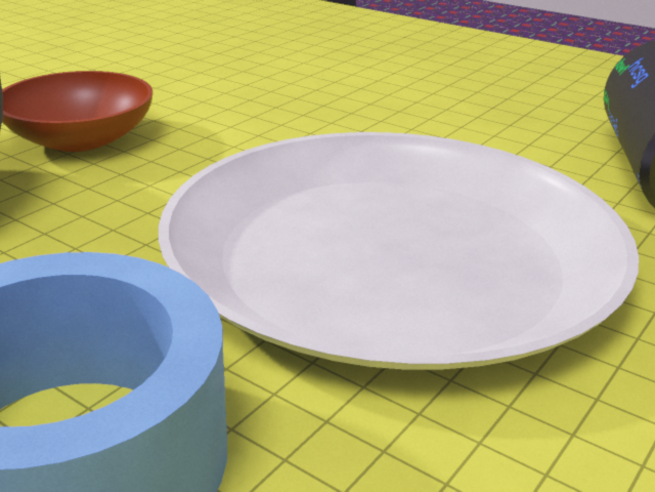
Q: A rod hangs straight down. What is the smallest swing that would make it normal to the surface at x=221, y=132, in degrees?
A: 0
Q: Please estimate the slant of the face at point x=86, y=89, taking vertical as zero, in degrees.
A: 34
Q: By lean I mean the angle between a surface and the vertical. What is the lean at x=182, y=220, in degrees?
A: 45
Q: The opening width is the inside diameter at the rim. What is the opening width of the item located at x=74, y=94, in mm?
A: 89
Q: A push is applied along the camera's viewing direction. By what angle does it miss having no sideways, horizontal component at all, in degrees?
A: 60
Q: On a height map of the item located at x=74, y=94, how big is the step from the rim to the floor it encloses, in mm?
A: 28
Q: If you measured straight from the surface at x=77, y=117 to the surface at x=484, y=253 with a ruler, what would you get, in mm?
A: 286
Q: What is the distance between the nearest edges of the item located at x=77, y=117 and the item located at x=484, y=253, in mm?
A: 75
